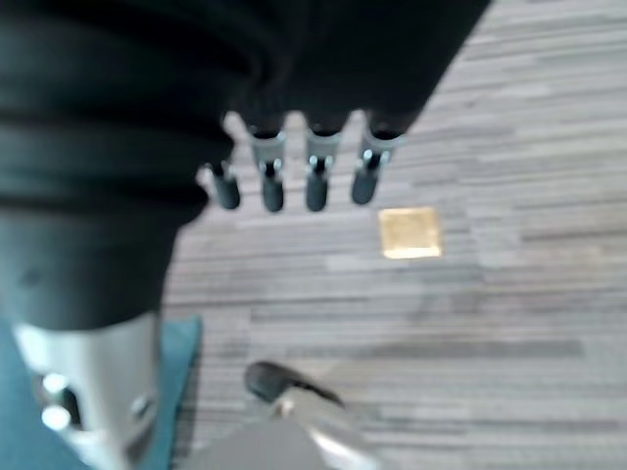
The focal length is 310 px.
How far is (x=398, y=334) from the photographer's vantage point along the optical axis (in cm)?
55.4

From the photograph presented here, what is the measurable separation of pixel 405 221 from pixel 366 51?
594 millimetres

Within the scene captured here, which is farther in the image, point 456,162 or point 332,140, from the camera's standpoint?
point 456,162

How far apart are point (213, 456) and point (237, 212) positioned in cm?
50.5

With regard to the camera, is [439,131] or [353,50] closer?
[353,50]

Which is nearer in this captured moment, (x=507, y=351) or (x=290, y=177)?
(x=507, y=351)

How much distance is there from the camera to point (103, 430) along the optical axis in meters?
0.082

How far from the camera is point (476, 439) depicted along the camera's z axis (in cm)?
48.0

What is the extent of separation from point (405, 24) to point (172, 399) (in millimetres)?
618

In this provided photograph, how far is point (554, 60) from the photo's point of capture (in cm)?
70.0

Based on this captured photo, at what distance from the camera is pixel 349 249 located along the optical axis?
2.051 ft

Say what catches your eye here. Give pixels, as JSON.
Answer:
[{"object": "small gold floor plate", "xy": [410, 232]}]

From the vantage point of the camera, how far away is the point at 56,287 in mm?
58

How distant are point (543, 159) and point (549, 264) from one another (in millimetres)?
225

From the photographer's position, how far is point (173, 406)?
0.538 m

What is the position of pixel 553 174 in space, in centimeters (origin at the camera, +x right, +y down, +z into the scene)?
(49.8, -14.7, 60.6)

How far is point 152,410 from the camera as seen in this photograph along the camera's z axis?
9.4 cm

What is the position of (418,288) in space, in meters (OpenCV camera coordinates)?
(0.223, 0.072, 0.576)
